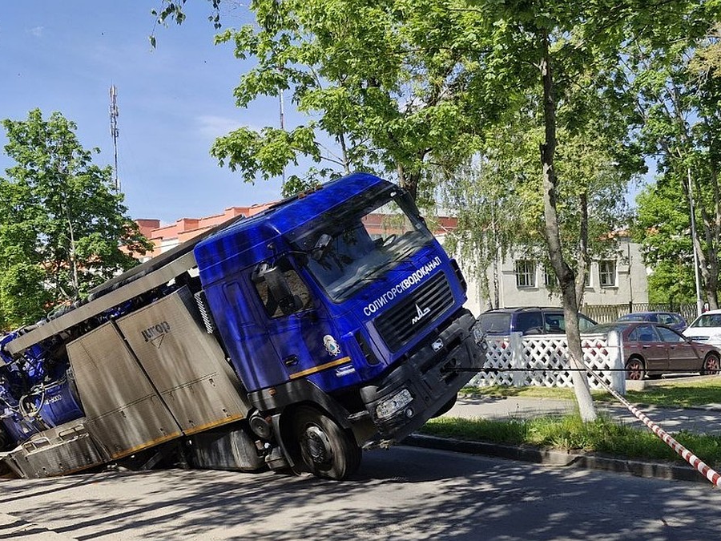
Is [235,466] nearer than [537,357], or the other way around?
[235,466]

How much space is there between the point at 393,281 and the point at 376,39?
7141 millimetres

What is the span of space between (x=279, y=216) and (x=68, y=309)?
3.64 m

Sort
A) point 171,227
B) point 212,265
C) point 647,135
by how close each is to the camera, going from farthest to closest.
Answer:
point 171,227 > point 647,135 > point 212,265

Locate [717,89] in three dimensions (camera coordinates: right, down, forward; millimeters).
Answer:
(13410, -6803, 30500)

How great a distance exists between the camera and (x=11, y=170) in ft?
109

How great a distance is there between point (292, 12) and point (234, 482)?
10.5m

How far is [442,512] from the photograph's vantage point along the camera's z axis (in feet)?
24.5

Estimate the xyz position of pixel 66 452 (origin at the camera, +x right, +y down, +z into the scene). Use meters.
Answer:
(-4.09, 2.53, 11.28)

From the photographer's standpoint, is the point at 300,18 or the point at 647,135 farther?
the point at 647,135

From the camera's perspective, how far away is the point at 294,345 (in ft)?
29.1

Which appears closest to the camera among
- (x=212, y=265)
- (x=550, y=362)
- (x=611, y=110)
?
(x=212, y=265)

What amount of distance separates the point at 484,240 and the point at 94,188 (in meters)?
19.4

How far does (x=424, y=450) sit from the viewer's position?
11070 mm

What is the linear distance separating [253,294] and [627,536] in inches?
183

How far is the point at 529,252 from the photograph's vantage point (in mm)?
45687

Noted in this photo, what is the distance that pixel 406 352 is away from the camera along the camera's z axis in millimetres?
8883

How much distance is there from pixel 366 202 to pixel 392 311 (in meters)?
1.55

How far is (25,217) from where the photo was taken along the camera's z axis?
3266 cm

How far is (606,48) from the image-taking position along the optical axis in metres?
10.6

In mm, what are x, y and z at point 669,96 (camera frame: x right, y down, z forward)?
(12436, -7000, 32687)

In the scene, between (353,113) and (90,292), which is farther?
(353,113)

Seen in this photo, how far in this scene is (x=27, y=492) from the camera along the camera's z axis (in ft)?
33.6
